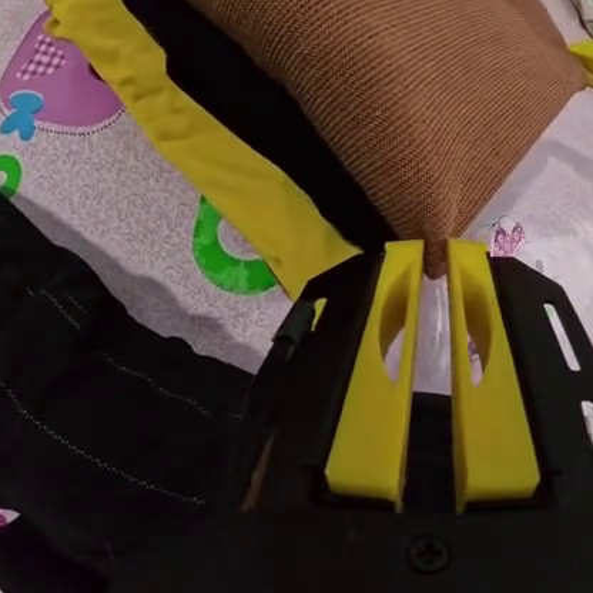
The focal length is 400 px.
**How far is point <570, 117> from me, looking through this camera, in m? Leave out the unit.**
0.601

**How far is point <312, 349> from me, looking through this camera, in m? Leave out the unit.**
0.090

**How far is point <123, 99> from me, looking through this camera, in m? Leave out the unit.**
0.331

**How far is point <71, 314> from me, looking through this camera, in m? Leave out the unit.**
0.196

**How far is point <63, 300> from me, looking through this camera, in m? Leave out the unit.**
0.198

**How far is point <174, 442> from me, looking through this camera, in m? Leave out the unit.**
0.184

